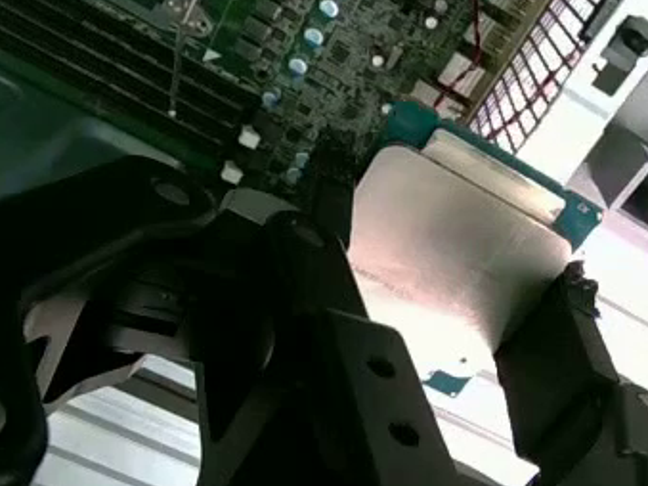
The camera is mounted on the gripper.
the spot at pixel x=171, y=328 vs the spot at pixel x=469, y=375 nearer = The spot at pixel x=171, y=328.
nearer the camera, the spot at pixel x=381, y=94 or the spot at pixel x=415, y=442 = The spot at pixel x=415, y=442.
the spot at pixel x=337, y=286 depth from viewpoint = 10.3 cm.
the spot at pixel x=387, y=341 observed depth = 9.0 cm.
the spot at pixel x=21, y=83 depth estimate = 36.2 cm.
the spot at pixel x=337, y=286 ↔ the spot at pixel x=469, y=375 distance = 6.2 cm.
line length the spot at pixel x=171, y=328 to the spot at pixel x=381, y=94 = 26.3 cm.
